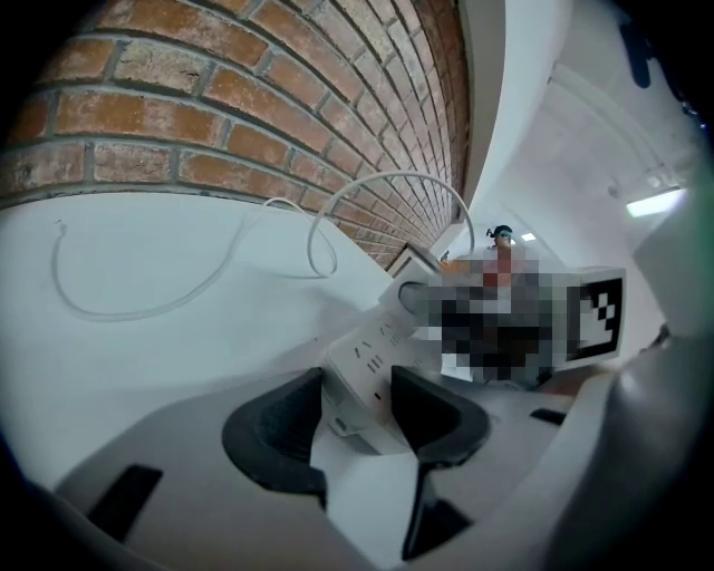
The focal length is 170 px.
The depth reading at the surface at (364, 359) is 0.106 metres.
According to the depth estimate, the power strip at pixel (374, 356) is 0.111 metres from the camera.
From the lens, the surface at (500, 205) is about 2.180 metres away.
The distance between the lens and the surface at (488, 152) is 0.595 metres.
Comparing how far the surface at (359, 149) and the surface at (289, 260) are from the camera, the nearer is the surface at (289, 260).
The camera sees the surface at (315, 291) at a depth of 0.195 metres.
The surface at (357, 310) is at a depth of 0.216 metres.
